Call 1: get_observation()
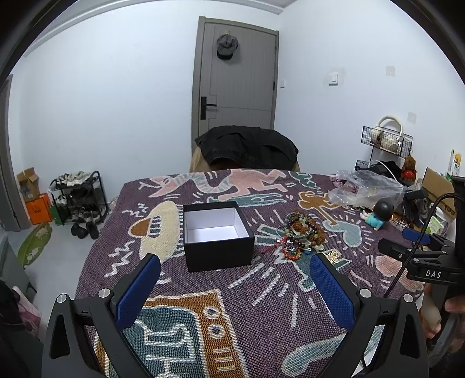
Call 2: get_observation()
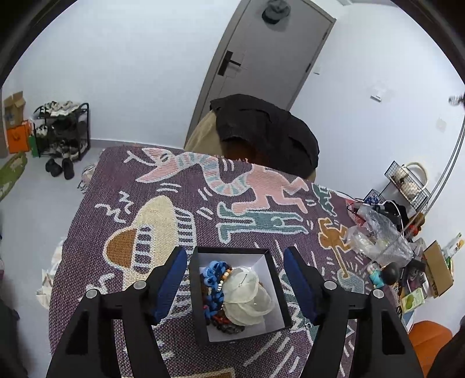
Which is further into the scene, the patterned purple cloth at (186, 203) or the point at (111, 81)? the point at (111, 81)
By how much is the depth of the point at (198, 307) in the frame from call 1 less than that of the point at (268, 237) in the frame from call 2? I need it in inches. 5.4in
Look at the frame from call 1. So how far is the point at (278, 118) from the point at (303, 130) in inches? around 17.8in
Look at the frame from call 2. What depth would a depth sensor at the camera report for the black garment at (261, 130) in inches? around 23.9in
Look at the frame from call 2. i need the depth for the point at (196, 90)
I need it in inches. around 51.0in
